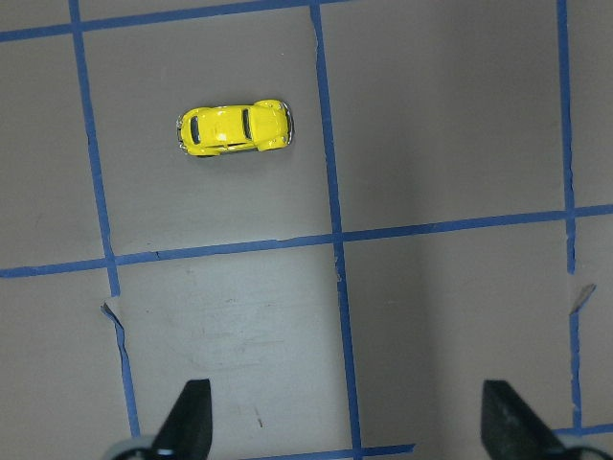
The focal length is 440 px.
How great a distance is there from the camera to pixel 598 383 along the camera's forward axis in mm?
478

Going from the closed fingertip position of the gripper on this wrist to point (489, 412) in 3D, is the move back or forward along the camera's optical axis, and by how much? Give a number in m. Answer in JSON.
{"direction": "back", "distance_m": 0.022}

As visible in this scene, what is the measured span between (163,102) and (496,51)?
1.116 ft

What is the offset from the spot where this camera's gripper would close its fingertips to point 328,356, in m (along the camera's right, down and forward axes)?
(0.007, 0.078, 0.318)

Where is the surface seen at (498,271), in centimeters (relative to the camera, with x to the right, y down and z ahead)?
(19.8, 4.5, 46.6)

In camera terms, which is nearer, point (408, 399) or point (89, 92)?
point (89, 92)

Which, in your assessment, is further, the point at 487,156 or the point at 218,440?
the point at 218,440

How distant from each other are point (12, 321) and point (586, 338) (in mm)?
618

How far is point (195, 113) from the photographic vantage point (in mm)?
432

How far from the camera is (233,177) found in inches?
18.11

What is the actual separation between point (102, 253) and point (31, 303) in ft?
0.320

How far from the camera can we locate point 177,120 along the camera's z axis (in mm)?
454

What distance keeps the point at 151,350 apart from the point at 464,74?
43.6 centimetres

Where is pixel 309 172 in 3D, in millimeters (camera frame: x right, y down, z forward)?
(-1, -58, 458)

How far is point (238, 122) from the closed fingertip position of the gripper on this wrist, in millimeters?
321

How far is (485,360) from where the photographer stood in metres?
0.477

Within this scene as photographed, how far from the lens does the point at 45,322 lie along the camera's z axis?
477 millimetres

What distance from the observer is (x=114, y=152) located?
0.458 m

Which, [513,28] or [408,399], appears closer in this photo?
[513,28]

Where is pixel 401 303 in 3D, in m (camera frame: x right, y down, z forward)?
(0.097, 0.079, 0.471)

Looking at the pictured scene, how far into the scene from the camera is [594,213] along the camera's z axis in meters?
0.459

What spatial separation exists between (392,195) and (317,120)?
0.356ft

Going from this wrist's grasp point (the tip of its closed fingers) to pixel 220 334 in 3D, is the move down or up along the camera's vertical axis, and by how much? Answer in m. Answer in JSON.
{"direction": "down", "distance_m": 0.055}

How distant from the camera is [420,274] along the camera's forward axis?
1.534ft

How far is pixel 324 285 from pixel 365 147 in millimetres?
150
